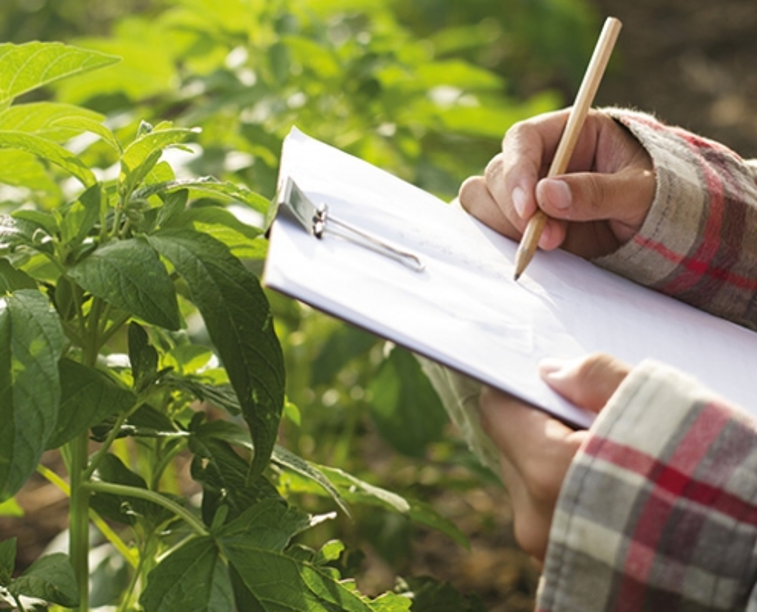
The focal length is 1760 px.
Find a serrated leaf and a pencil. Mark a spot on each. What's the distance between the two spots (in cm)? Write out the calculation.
Serrated leaf: at (234, 328), depth ≈ 91.1 cm
Pencil: at (571, 136), depth ≈ 100.5 cm
Gap in the image plane ≈ 21.4 cm
Depth gap = 100.5 - 91.1 = 9.4 cm
Total distance = sqrt(gap in the image plane^2 + depth gap^2) = sqrt(21.4^2 + 9.4^2) = 23.4 cm
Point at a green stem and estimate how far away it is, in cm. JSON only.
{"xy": [150, 498], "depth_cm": 94.5}
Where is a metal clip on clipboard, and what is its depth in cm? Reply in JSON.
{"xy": [337, 227], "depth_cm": 91.2}
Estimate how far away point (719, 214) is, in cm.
105.3
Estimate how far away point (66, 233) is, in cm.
94.0
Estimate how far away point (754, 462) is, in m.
0.824
